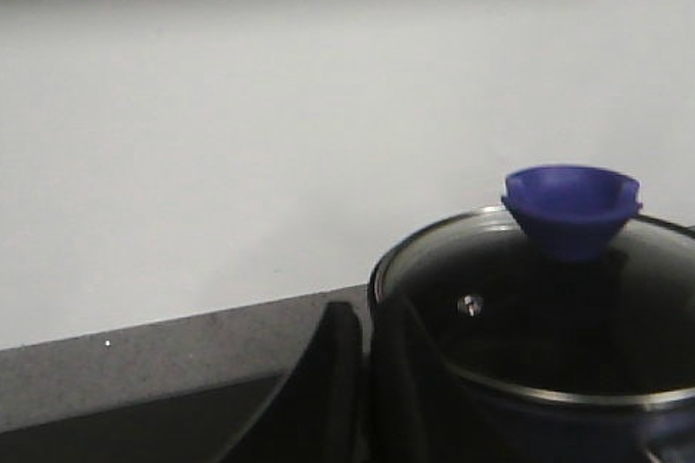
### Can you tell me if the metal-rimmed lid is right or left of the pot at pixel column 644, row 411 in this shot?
left

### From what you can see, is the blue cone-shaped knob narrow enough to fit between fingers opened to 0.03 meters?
nope

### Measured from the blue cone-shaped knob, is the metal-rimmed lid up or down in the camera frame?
down

